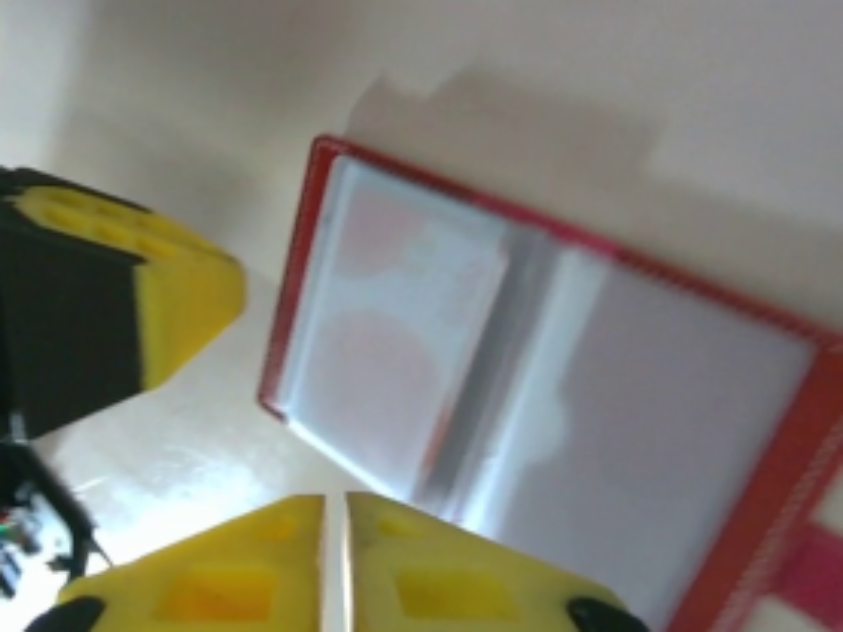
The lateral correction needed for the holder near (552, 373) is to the right.
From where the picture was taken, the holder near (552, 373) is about 6.7 in away.
